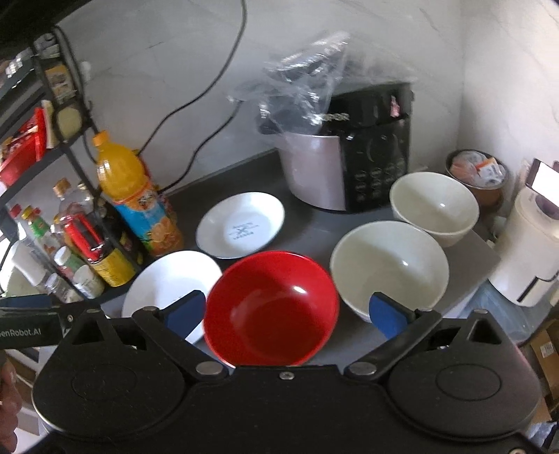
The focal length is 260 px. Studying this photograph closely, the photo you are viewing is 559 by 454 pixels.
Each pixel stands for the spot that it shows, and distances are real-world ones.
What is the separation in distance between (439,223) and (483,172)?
48.6 cm

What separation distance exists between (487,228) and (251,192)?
775mm

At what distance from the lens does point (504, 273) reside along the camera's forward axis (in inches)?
20.00

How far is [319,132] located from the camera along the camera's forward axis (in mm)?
365

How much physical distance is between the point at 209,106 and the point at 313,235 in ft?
1.212

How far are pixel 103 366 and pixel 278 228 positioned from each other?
1.395 ft

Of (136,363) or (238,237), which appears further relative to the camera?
(238,237)

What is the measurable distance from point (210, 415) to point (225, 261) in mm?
452

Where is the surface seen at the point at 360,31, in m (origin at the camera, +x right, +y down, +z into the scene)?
(0.191, -0.526, 0.511)

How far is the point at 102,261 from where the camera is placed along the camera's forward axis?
404 millimetres

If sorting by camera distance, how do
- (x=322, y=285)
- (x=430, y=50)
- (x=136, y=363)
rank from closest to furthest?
(x=136, y=363), (x=322, y=285), (x=430, y=50)

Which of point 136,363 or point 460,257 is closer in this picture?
point 136,363

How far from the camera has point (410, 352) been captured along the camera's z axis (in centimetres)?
6.3

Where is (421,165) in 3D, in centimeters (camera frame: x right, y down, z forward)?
(54.4, -27.3, 92.8)

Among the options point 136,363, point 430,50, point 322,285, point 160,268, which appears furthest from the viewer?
point 430,50

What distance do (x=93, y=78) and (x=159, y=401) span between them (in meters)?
0.619

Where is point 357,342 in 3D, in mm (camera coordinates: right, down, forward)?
(99, 154, 331)

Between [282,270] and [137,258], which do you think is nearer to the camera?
[282,270]

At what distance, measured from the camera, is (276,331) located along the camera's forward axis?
34.4 cm

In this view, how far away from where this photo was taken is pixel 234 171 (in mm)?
640

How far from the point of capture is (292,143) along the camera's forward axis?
0.416 m

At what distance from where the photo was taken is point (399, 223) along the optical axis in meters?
0.358

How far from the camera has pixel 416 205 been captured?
442mm
